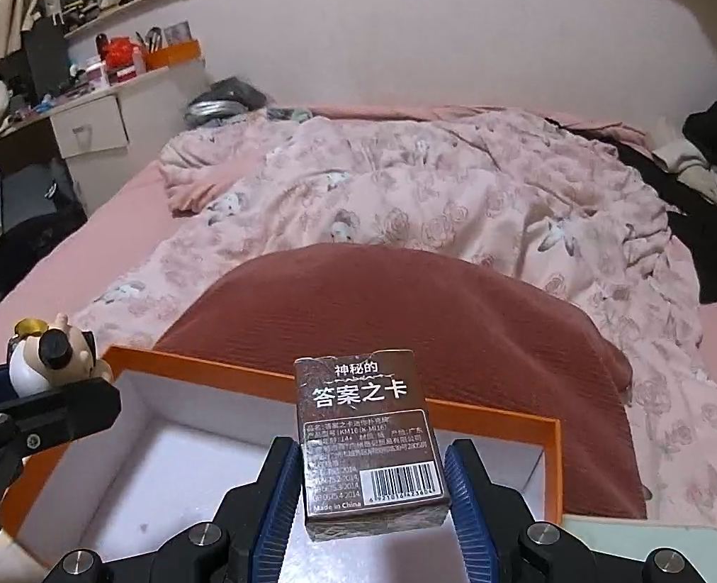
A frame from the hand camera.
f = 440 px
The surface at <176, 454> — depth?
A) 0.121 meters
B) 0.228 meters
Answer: B
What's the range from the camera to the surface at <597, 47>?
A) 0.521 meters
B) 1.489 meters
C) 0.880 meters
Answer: C
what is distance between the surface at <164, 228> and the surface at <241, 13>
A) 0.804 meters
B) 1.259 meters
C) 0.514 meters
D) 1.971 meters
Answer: A
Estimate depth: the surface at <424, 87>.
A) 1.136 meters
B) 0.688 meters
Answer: A
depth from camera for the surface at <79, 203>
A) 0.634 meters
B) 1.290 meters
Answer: B
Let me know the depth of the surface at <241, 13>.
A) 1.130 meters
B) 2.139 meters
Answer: A
